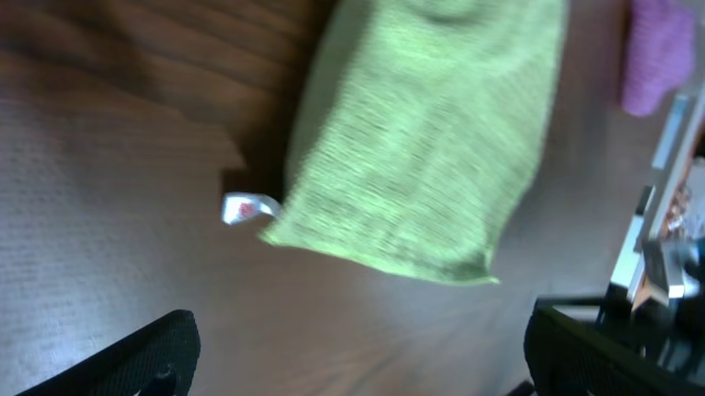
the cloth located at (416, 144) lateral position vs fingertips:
Right 0.04 m
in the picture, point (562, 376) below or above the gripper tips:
Below
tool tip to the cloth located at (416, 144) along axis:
0.18 m
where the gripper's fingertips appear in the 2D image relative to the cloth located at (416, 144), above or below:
Below
